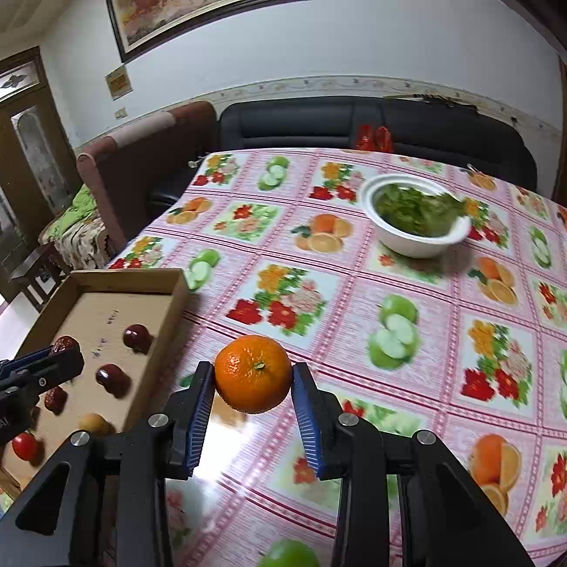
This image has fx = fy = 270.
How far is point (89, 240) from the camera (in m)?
1.48
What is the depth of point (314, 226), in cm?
35.7
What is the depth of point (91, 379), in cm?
24.2
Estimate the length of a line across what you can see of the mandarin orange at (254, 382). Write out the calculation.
Physical size ≈ 3.6 cm
Opposite edges: (249, 335), (258, 413)
Size in the image = √((258 − 249)² + (413 − 335)²) = 79 px
